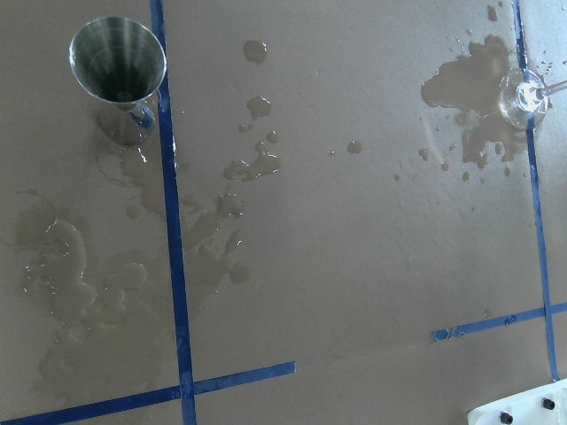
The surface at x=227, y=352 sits 0.34 m from the camera.
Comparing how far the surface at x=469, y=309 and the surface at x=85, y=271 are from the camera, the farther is the surface at x=469, y=309.
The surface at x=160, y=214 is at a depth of 0.33 m.
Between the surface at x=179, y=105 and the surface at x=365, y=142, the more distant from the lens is the surface at x=365, y=142.
